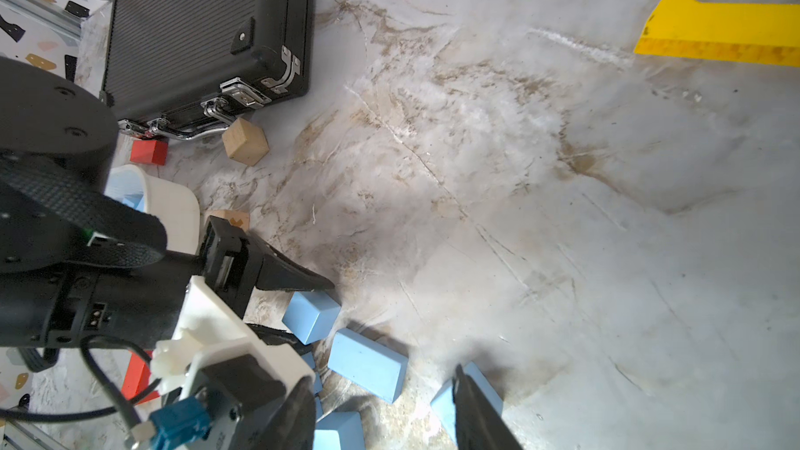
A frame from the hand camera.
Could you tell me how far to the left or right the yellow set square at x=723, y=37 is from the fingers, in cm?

Looks like 17.6 centimeters to the right.

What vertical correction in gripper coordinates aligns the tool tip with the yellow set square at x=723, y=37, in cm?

Shift 10.0 centimeters up.

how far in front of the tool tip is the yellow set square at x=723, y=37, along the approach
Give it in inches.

Around 4.7 inches to go.

